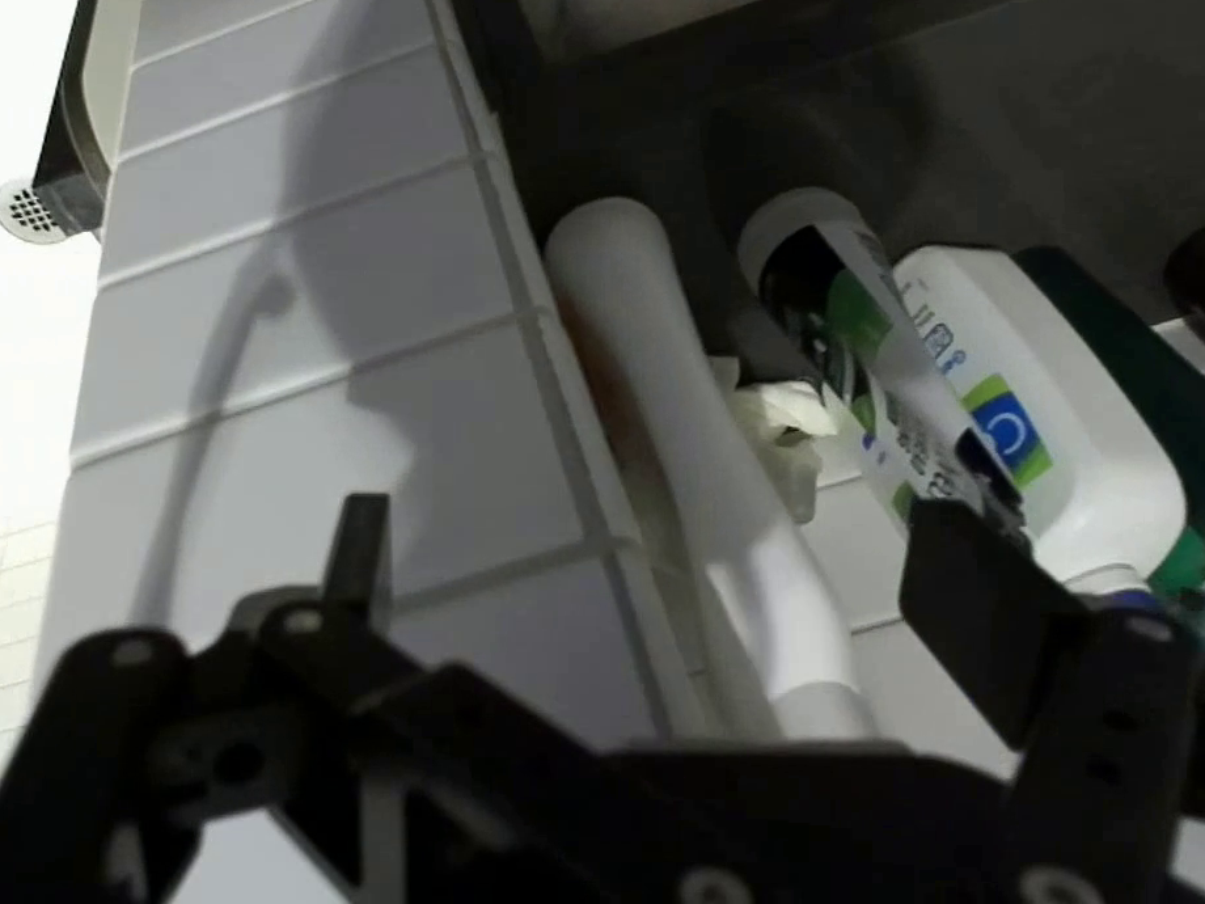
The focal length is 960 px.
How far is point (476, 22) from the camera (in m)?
0.41
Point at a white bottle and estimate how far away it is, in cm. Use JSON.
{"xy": [1094, 473], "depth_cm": 31.9}
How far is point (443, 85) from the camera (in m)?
0.33
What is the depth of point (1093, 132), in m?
0.38
